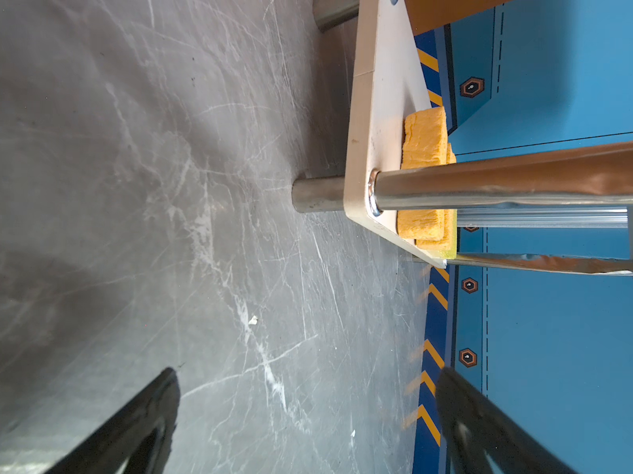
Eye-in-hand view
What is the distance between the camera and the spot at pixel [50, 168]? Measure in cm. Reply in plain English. The spot at pixel [50, 168] sits 9 cm from the camera.
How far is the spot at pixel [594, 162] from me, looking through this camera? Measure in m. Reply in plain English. The spot at pixel [594, 162] has a depth from the camera of 0.13 m.
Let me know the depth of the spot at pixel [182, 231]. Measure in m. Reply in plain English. The z-distance from the camera to the spot at pixel [182, 231] is 0.13 m.
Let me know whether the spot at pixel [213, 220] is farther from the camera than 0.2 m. no
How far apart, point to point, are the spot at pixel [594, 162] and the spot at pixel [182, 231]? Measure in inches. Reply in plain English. The Euclidean distance from the spot at pixel [594, 162] to the spot at pixel [182, 231] measures 8 in.
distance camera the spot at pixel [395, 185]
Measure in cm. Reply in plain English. The distance from the camera to the spot at pixel [395, 185] is 17 cm.
